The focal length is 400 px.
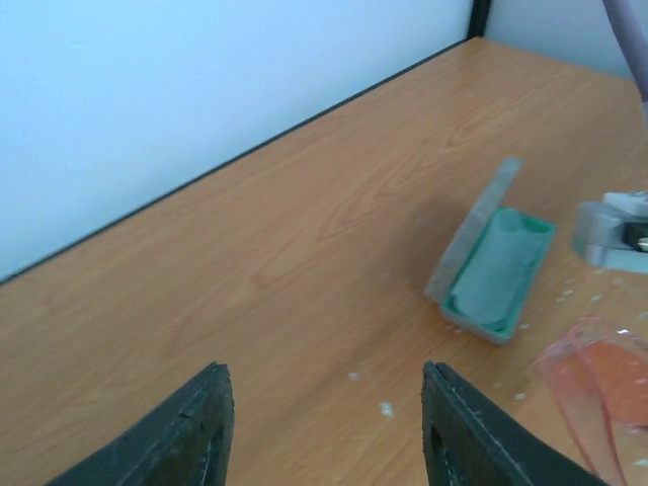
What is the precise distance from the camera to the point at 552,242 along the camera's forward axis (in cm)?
42.7

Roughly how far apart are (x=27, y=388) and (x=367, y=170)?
17.18 inches

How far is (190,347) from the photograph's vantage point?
1.217ft

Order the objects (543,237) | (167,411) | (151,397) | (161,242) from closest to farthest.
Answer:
(167,411), (151,397), (543,237), (161,242)

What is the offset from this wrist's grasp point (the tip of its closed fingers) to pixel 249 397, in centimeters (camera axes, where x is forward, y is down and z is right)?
(24.0, 9.5, -6.2)

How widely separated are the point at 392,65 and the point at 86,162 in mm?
543

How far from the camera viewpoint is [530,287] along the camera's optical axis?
375 mm

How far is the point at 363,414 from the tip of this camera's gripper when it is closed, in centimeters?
24.9

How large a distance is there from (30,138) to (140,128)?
114 millimetres

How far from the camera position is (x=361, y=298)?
39.5cm

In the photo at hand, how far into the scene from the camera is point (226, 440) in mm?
90

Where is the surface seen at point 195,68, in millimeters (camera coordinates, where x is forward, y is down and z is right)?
(489, -219, -155)

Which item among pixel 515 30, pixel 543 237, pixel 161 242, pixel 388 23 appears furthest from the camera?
pixel 515 30

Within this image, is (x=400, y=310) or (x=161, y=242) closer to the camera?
(x=400, y=310)

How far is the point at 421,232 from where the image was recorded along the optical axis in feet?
1.477

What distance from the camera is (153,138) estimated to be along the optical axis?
0.500 m

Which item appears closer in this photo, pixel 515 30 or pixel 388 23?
pixel 388 23

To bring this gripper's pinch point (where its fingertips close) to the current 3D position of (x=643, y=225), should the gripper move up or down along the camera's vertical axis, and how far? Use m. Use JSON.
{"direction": "up", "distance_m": 0.042}

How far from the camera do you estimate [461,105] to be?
0.626 m

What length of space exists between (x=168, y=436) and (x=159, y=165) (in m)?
0.520

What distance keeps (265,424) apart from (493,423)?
0.955 feet

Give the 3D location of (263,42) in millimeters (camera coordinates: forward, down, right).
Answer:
(532, -273, -77)

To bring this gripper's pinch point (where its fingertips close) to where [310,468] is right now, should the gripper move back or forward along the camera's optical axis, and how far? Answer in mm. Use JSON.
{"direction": "forward", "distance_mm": 200}

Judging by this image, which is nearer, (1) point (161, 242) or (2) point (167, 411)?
(2) point (167, 411)

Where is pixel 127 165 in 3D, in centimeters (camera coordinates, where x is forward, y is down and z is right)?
(49.6, -9.9, -24.4)

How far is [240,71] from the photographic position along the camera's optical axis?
1.743 ft

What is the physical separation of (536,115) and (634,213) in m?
0.516
